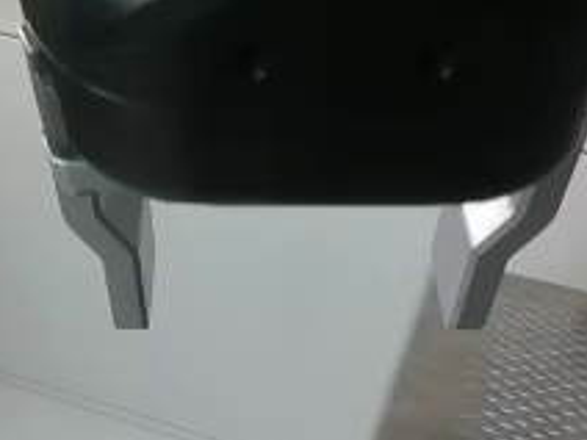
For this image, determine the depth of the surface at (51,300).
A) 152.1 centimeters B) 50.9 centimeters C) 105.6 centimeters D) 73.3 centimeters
A
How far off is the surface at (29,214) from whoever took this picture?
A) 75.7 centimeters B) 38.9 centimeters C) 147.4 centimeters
C
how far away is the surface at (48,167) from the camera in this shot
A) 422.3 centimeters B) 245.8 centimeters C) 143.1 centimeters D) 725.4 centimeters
C
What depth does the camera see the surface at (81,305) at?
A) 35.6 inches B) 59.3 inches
B
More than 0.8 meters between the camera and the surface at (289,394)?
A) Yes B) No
A
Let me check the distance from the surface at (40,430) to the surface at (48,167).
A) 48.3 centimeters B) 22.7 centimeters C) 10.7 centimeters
A
